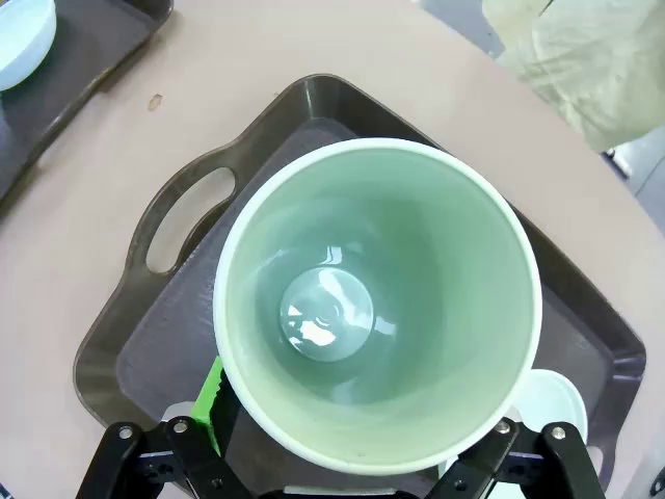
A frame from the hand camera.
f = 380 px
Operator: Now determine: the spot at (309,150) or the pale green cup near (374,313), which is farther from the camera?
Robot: My answer is the spot at (309,150).
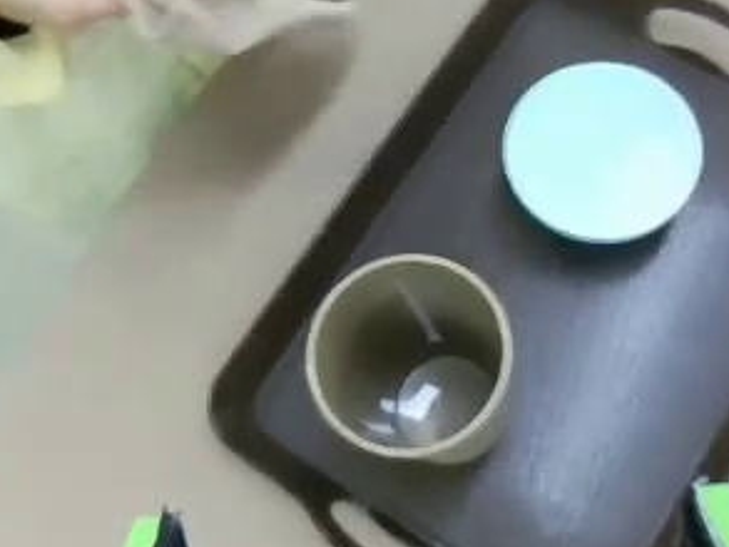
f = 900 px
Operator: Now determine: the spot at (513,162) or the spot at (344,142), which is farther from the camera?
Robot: My answer is the spot at (344,142).
